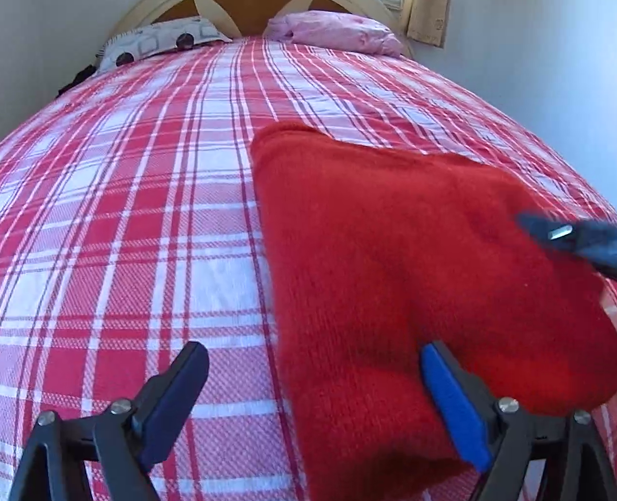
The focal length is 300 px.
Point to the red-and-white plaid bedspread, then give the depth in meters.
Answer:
(104,235), 0.183 meters

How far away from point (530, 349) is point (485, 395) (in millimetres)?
72

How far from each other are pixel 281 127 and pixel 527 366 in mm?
232

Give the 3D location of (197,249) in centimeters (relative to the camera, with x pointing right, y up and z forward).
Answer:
(-7.2, 0.1, 18.3)

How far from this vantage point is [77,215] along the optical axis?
0.198 m

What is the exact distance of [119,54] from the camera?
2.417 feet

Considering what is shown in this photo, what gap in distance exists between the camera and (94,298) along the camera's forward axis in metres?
0.145

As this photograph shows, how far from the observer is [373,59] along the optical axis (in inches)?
33.15

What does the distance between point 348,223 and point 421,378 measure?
78mm

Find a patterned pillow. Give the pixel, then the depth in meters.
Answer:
(161, 39), 0.785 meters

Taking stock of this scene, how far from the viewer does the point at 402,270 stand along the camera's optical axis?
12.9 cm

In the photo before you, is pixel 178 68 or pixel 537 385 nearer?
pixel 537 385

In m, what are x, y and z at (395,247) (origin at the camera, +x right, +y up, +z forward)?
(0.041, 0.001, 0.136)

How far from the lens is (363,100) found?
44.3 centimetres

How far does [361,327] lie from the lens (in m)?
0.106

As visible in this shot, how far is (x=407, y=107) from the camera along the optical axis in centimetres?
45.1

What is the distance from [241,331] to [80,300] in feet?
0.357

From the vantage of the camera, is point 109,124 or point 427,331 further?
point 109,124

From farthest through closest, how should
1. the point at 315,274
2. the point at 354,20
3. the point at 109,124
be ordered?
the point at 354,20 → the point at 109,124 → the point at 315,274

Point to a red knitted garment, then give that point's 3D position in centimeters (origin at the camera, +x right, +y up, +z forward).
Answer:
[417,282], at (4.9, -1.4, 12.6)

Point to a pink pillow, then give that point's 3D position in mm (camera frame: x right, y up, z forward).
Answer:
[335, 32], at (97, 821, 883)
